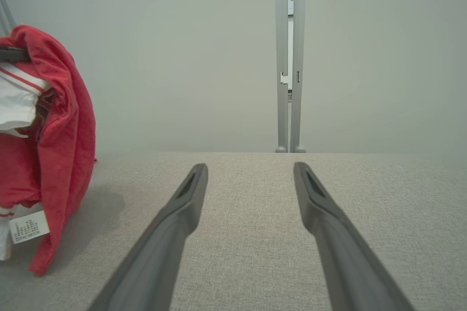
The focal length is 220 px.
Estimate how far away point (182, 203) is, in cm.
8.4
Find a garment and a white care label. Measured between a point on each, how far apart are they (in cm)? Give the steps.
Garment: pixel (3, 90), depth ≈ 20.1 cm
White care label: pixel (29, 226), depth ≈ 21.7 cm
Difference across the image ≈ 13.9 cm
Depth difference = 21.7 − 20.1 = 1.6 cm
Straight-line distance = √(difference across the image² + depth difference²) = √(13.9² + 1.6²) = 14.0 cm
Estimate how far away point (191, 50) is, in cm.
71.5
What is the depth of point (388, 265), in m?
0.222
